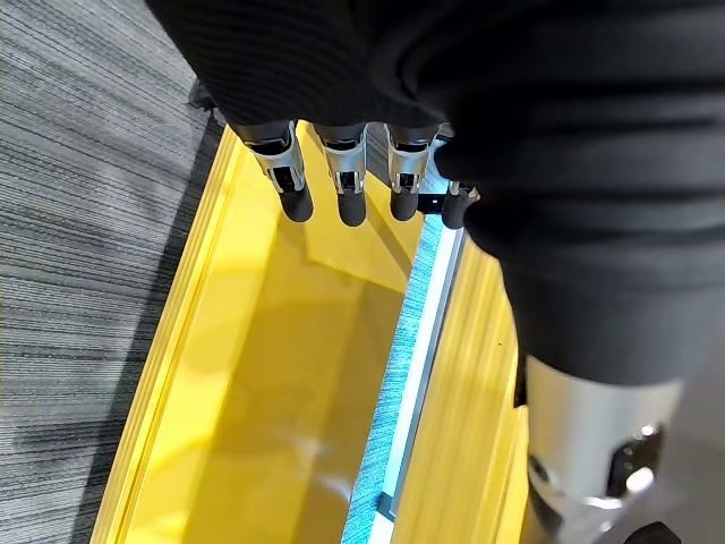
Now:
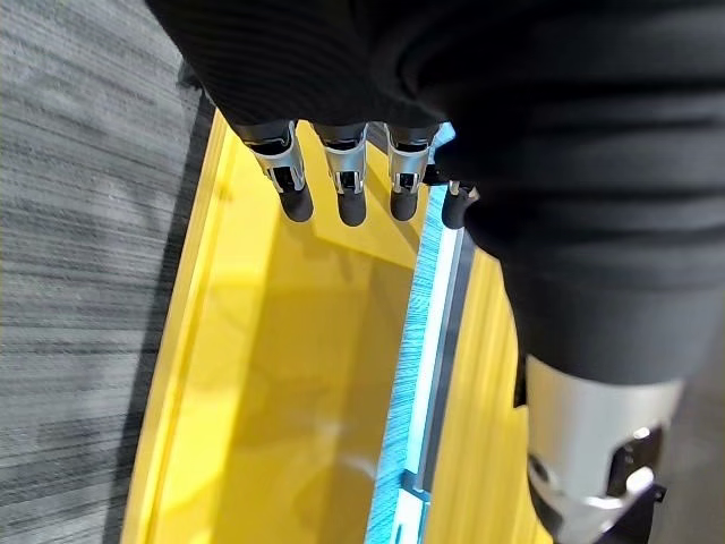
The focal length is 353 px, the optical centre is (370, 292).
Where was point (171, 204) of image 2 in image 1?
[171, 217]
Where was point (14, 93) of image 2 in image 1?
[27, 105]
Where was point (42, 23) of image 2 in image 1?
[61, 41]
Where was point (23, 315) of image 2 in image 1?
[14, 317]
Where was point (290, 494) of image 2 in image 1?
[262, 512]
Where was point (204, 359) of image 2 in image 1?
[188, 373]
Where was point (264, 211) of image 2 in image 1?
[259, 232]
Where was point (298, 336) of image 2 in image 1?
[283, 354]
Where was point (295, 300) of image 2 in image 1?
[282, 319]
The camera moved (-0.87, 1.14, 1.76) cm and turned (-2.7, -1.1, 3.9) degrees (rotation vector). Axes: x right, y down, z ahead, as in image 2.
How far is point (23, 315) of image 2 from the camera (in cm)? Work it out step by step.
In image 1: (14, 317)
Lens distortion: small
With the camera's turn undone = (14, 317) rotated by (2.7, 1.1, -3.9) degrees = (31, 323)
Shift in x = 31 − 23 = 8 px, too small to triangulate
Estimated depth ≈ 40.2 cm
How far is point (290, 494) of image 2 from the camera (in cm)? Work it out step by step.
In image 1: (262, 512)
Lens distortion: small
With the camera's turn undone = (262, 512) rotated by (2.7, 1.1, -3.9) degrees = (286, 495)
Shift in x = 286 − 290 = -4 px, too small to triangulate
Estimated depth ≈ 49.9 cm
